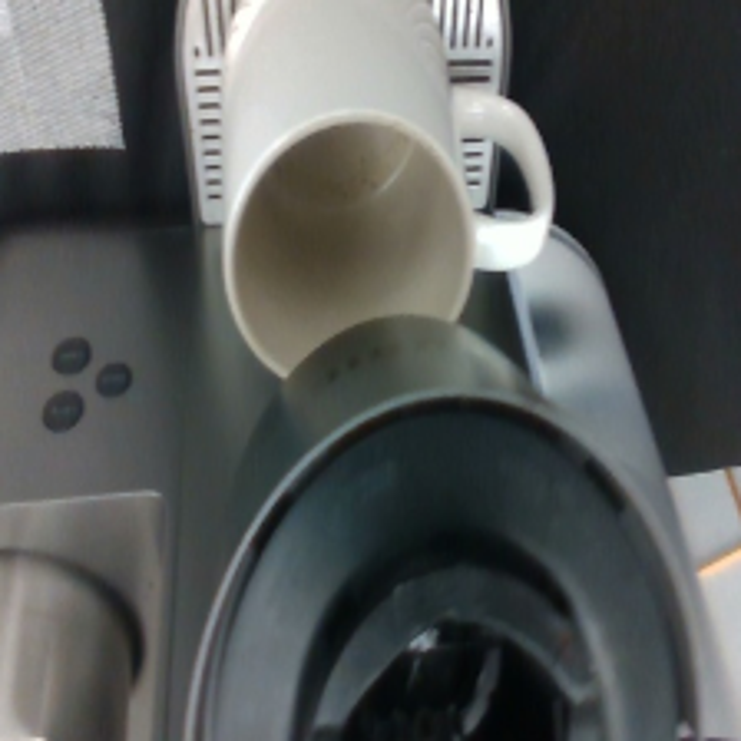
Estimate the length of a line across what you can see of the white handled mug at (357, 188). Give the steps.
Physical size: about 13.1 cm
Opposite edges: (226, 188), (550, 188)
Size in pixels = 550 - 226 = 324 px
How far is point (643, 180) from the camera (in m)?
0.44
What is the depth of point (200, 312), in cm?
37.2
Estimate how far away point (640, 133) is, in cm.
42.7
